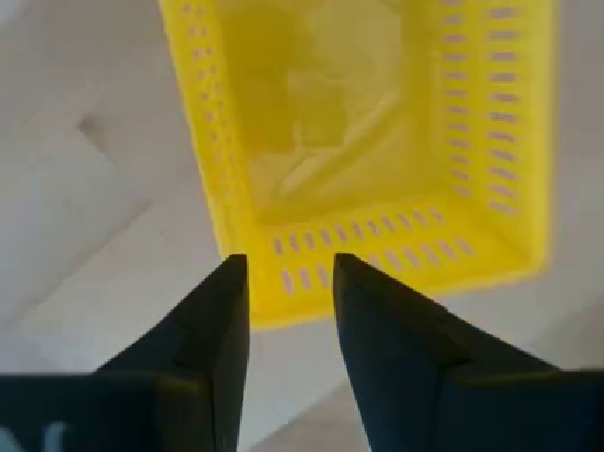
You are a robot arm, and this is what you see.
How far past the fingertips, in the pointing direction, is the yellow basket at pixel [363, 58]? [cm] Answer in JSON. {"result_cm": 10.6}
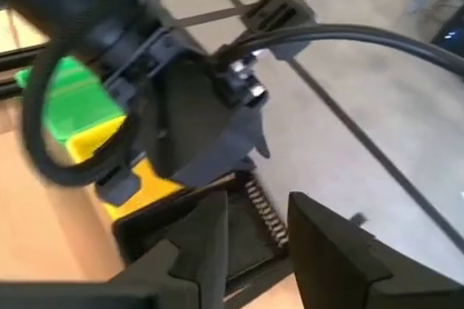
How far past the fingertips, in the pointing direction, is the yellow basket at pixel [82, 143]? [cm] Answer in JSON. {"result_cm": 29.5}
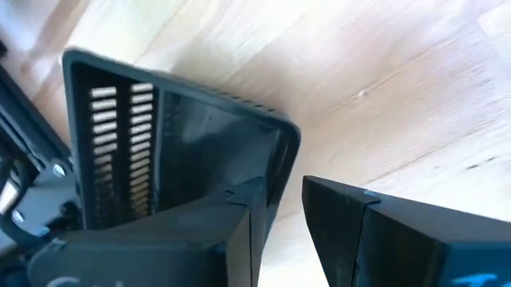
How far past the fingertips, in the pointing direction, is the black basket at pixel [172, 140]? [cm] Answer in JSON. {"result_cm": 9.5}
